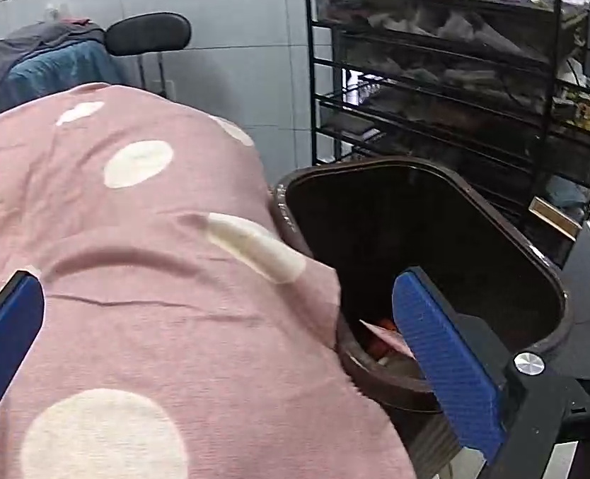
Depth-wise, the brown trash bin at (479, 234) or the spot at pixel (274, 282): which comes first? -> The spot at pixel (274, 282)
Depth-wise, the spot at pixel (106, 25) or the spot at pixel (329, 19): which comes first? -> The spot at pixel (329, 19)
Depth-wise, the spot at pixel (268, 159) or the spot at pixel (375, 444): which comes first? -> The spot at pixel (375, 444)
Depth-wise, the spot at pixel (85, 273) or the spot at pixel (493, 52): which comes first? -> The spot at pixel (85, 273)
